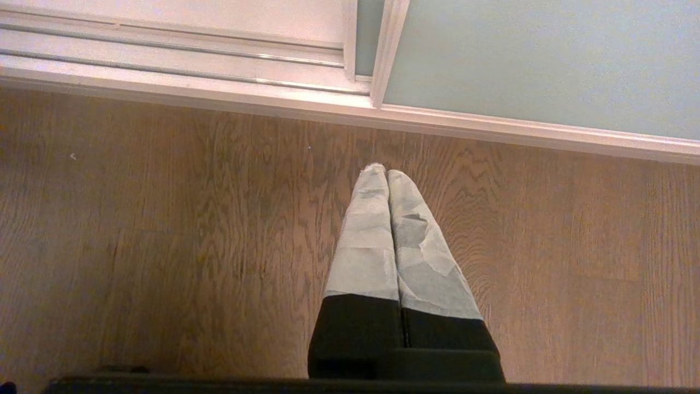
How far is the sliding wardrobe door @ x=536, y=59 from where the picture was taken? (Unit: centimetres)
37.1 cm.
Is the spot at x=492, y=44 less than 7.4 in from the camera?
Nope.
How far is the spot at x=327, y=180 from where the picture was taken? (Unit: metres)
0.629 m.
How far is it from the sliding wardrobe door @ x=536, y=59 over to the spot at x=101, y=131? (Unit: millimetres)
691 mm.
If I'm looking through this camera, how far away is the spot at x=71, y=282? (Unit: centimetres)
60.0 cm.
